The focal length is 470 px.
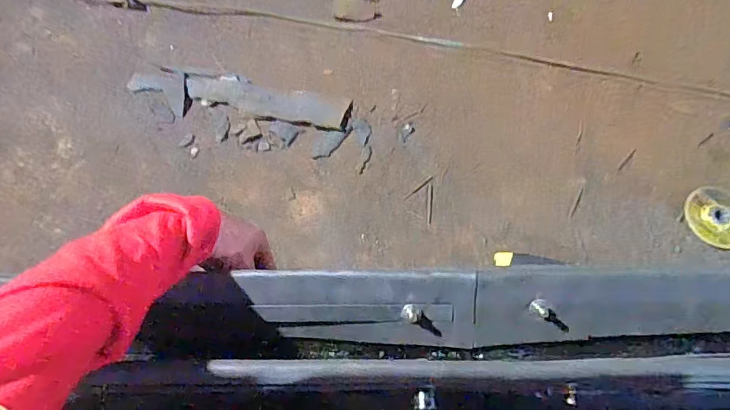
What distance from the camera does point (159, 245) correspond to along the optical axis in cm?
34.3

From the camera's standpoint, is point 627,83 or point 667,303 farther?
point 627,83

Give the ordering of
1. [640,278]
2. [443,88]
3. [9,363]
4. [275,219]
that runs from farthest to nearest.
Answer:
1. [443,88]
2. [275,219]
3. [640,278]
4. [9,363]

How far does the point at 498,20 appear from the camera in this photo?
0.85 m

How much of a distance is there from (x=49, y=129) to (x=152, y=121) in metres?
0.18

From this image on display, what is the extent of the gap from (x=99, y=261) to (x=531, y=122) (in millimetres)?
687

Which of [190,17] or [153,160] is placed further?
[190,17]

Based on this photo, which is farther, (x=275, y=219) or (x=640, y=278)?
(x=275, y=219)

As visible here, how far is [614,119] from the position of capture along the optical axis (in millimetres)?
792

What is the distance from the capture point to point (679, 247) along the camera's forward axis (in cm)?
70.3

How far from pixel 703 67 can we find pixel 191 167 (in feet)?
2.83

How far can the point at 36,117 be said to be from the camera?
768 mm

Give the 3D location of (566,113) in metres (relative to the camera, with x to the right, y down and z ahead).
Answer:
(0.332, -0.151, 0.794)

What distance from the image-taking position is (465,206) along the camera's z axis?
0.73 m

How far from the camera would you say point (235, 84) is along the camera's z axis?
785mm

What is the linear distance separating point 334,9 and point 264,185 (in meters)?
0.35

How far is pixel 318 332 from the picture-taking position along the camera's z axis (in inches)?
15.76

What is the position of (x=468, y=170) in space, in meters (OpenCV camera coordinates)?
(0.162, -0.054, 0.751)

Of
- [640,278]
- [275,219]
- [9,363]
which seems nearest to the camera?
[9,363]

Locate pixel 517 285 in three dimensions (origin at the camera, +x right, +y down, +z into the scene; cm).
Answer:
(12.5, 6.6, 39.2)

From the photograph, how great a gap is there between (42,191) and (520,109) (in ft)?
2.57

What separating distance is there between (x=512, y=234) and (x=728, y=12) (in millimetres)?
597

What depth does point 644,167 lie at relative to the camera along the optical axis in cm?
74.9
